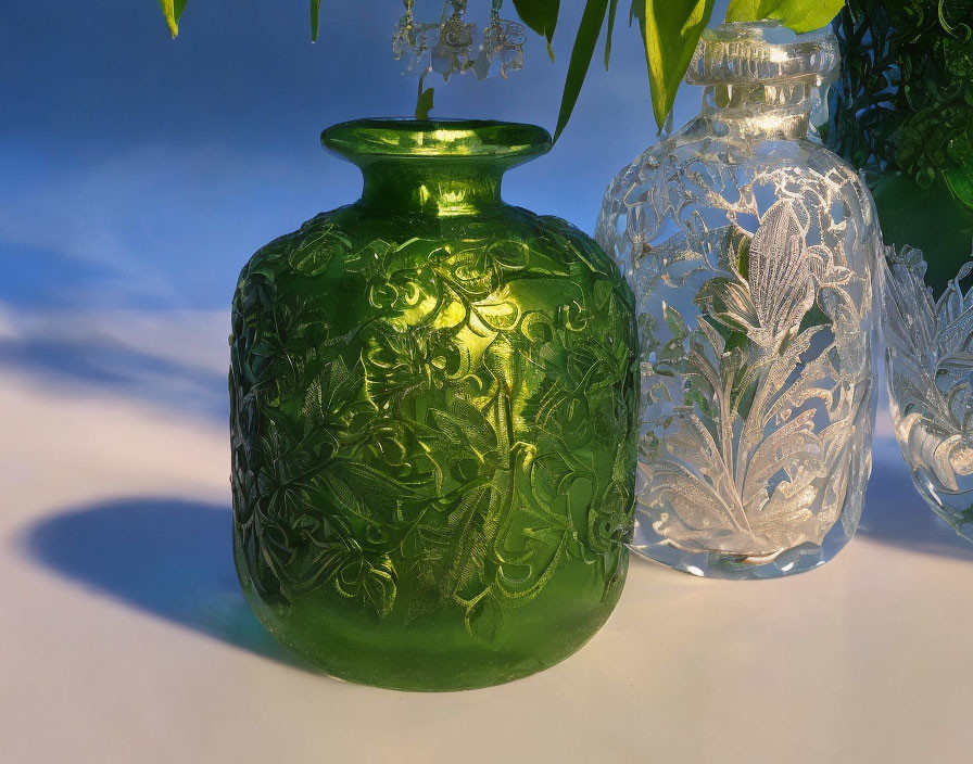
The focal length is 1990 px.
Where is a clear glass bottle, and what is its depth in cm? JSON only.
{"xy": [748, 317], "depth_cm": 66.5}
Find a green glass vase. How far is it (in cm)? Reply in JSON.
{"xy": [434, 419], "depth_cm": 59.1}
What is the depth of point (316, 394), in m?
0.598
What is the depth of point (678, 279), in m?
0.671
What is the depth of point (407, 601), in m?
0.599
